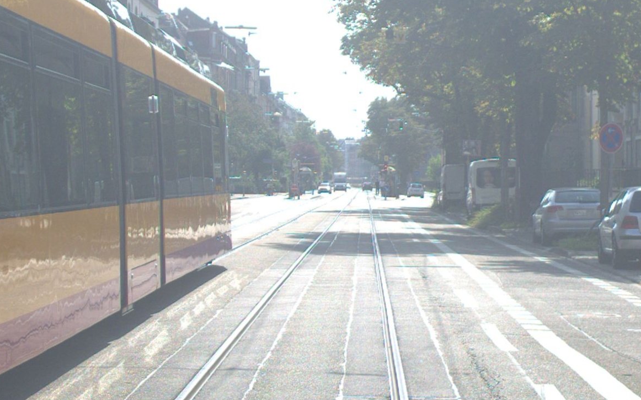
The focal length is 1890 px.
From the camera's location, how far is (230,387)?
44.2ft

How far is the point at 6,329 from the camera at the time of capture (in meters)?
11.3

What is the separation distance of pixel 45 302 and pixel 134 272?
4.35 meters

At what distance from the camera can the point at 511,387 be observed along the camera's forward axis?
1369 cm

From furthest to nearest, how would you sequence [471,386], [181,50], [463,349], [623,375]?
1. [181,50]
2. [463,349]
3. [623,375]
4. [471,386]

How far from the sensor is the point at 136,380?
13.8 meters

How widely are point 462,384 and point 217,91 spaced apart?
13103 millimetres

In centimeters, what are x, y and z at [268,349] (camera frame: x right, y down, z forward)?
(-45, 129, 1640)

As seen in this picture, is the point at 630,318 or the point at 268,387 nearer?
the point at 268,387

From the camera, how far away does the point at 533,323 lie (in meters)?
19.9

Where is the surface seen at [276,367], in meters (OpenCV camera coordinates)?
(-0.35, 1.31, 14.94)

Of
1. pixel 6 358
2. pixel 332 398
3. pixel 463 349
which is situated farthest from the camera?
pixel 463 349

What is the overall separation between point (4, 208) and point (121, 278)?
481cm

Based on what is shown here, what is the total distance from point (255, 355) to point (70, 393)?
311cm

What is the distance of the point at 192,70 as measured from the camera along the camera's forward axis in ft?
75.1

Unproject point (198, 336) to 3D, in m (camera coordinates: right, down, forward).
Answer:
(-1.13, 1.26, 17.47)

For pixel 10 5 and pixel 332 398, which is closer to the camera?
pixel 10 5

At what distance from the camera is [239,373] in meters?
14.4

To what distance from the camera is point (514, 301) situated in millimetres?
23622

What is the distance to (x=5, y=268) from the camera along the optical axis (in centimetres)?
1120

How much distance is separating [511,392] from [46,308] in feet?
10.9

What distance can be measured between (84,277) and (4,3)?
303cm

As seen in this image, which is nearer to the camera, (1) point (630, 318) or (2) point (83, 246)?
(2) point (83, 246)
